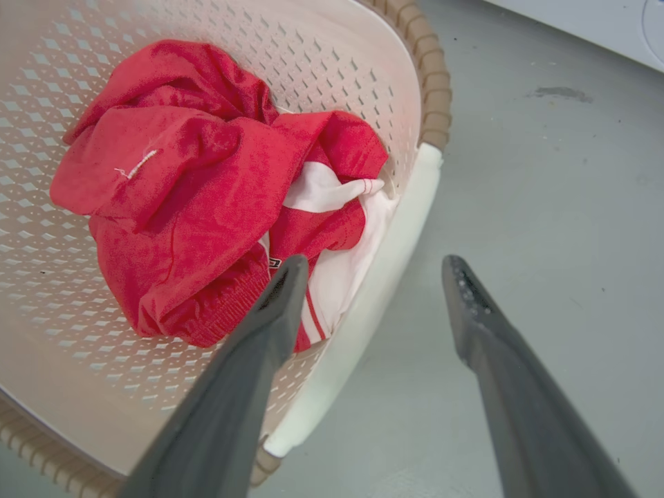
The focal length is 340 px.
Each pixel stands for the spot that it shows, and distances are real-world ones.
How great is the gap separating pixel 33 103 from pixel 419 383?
1.232ft

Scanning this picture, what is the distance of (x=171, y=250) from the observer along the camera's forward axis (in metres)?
0.244

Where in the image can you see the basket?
[436,76]

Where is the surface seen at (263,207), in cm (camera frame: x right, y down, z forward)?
(-4.7, -2.9, 24.2)

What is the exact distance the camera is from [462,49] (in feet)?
0.950

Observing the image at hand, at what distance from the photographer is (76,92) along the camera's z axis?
0.982ft

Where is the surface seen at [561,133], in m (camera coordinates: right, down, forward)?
(0.188, -0.096, 0.260)

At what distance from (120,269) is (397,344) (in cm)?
20.9

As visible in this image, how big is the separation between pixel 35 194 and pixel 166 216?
12.6 centimetres

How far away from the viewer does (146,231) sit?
248 millimetres

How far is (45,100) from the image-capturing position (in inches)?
11.34

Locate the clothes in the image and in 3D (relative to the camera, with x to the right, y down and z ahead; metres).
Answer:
(182, 180), at (-0.104, -0.048, 0.250)

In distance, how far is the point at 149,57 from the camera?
26.3 centimetres

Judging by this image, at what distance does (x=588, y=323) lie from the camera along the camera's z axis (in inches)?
9.29

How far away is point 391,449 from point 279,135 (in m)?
0.251

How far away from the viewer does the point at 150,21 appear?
0.921 ft
